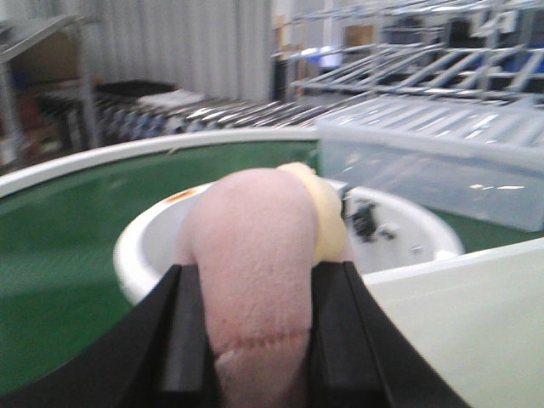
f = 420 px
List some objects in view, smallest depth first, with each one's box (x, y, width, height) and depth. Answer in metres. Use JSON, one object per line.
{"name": "black plastic object", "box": [0, 263, 468, 145], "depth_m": 0.093}
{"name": "clear plastic container", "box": [317, 96, 227, 135], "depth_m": 0.888}
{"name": "black plastic object", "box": [351, 201, 26, 41], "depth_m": 0.990}

